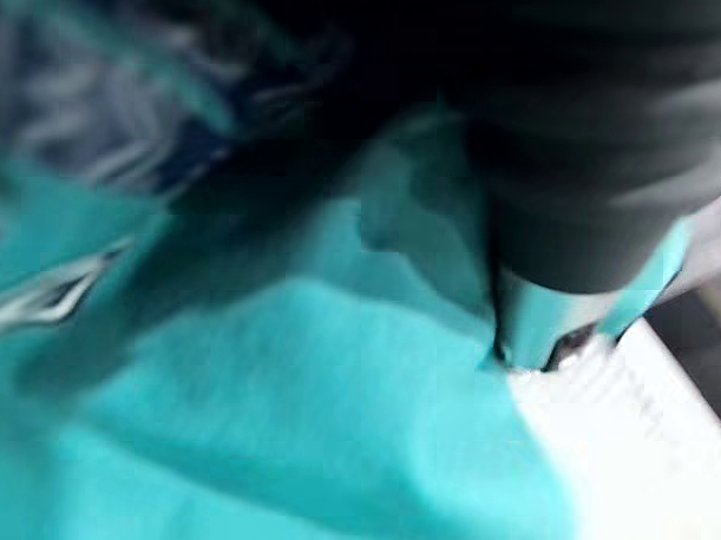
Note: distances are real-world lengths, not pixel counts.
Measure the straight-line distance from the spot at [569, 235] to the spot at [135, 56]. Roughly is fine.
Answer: about 0.10 meters
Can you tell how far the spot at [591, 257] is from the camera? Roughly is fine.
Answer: about 0.07 meters
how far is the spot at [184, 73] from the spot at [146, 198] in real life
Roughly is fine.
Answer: about 0.03 meters
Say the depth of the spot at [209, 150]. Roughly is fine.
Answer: about 0.08 meters
